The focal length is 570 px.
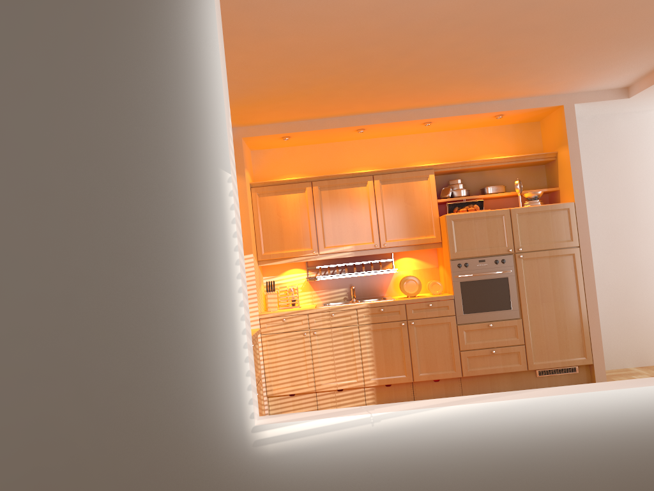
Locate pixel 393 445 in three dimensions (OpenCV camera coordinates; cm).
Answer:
(19, 58, 165)

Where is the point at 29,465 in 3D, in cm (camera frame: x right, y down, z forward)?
(-87, 64, 166)

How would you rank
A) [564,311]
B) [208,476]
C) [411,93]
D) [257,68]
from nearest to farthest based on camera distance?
1. [208,476]
2. [257,68]
3. [411,93]
4. [564,311]

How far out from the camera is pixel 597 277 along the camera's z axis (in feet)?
19.0

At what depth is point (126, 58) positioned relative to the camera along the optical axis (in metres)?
1.70

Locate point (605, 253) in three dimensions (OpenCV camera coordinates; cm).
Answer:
(285, 8, 580)

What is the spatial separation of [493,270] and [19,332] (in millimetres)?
4293

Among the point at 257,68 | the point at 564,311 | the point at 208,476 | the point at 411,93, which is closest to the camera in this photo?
the point at 208,476

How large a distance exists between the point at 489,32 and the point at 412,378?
3037mm

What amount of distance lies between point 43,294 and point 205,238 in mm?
509

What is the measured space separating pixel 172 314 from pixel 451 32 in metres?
2.69

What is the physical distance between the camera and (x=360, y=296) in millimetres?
5799

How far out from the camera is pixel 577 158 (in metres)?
5.23

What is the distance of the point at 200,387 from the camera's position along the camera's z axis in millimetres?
1662

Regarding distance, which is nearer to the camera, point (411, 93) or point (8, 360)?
point (8, 360)

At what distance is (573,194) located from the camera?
5237 millimetres

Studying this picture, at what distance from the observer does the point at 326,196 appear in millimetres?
5515

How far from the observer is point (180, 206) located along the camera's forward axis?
1680mm

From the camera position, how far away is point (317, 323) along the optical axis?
5196mm

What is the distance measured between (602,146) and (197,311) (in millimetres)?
5402

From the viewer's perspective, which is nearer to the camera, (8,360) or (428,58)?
(8,360)

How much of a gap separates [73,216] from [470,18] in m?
2.61

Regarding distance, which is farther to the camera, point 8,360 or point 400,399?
point 400,399
